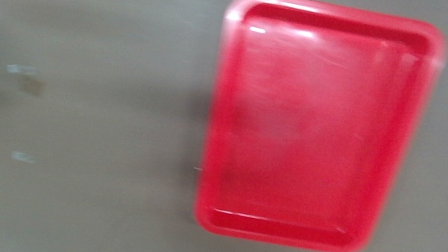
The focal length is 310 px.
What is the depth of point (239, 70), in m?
0.41
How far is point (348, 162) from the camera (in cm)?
44.8
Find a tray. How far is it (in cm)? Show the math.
Position in the image: (324, 84)
Endpoints: (299, 246), (339, 6)
Size in the image = √((339 − 299)² + (246 − 6)²) = 243 px
Physical size ≈ 33.0 cm
Distance = focal length × physical size ÷ size in the image = 310 × 33.0 ÷ 243 = 42.1 cm
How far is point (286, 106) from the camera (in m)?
0.42
